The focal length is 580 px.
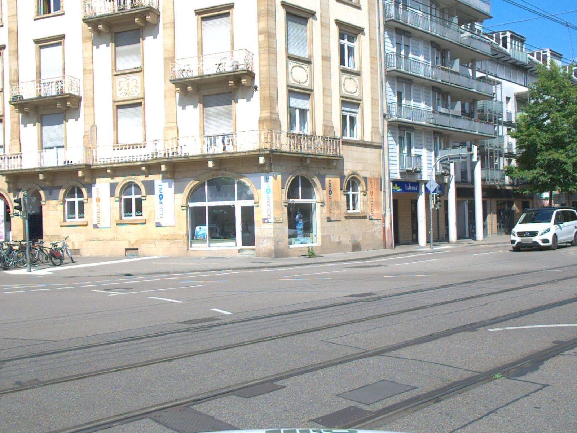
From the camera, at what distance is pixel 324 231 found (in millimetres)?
29277

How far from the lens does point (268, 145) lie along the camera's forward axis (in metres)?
26.1

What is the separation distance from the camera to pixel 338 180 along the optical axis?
30.1 m

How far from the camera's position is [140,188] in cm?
2938

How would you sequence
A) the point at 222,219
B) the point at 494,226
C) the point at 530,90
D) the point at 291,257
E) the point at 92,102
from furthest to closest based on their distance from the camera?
1. the point at 494,226
2. the point at 530,90
3. the point at 222,219
4. the point at 92,102
5. the point at 291,257

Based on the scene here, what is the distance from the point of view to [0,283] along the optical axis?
1999 cm

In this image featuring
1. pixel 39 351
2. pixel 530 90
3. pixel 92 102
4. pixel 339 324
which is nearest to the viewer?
pixel 39 351

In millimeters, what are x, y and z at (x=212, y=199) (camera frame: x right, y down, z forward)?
(-3711, -788, 28264)

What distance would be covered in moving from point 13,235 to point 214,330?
27857 mm

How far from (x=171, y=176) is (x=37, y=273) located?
7.71m

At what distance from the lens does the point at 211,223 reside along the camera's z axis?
33294 millimetres

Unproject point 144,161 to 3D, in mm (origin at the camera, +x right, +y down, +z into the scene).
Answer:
(-7184, -2637, 28915)

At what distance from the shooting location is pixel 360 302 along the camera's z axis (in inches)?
431

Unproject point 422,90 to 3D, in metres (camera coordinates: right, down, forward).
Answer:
(8.39, -7.51, 36.51)

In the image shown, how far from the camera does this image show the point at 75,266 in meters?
26.0

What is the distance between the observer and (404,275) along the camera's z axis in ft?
53.4

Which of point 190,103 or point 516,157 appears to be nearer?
point 190,103

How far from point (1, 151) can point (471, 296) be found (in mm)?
29966

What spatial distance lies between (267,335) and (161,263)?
60.9 feet

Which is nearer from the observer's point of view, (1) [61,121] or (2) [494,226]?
(1) [61,121]

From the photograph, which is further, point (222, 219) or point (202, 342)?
point (222, 219)

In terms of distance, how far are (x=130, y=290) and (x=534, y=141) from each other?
134ft

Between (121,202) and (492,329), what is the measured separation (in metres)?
25.0
